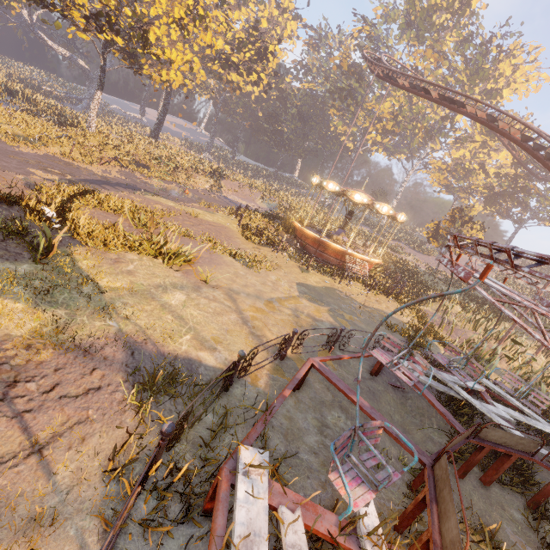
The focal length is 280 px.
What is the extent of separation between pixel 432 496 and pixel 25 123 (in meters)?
30.0

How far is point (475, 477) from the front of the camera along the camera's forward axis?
650 cm

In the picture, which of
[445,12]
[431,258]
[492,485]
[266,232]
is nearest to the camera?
[492,485]

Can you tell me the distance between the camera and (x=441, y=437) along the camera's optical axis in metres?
7.30

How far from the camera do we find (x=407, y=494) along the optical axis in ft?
16.5

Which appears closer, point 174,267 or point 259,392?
point 259,392

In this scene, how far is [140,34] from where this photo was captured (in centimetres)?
1803

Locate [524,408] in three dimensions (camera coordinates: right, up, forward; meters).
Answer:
(7.25, -3.88, 7.99)

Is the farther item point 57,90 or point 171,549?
point 57,90

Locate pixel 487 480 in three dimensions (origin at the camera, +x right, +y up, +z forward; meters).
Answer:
(4.73, -4.58, 6.12)

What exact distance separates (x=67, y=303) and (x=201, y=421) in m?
3.70

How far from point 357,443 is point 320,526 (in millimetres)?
3041

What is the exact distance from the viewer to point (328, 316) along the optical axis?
10.8 metres

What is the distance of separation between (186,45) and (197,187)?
12.5 meters

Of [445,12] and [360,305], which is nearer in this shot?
[360,305]

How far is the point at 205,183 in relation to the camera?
32.4 metres

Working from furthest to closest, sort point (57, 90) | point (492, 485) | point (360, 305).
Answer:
point (57, 90), point (360, 305), point (492, 485)

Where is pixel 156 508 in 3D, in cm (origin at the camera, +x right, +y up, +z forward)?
(-131, -259, 305)

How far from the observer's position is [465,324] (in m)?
16.5

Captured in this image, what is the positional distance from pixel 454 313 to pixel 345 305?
1127 cm

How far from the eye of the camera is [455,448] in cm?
517

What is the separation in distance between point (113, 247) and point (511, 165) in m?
52.7

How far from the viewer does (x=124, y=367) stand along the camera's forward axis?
4.65 meters
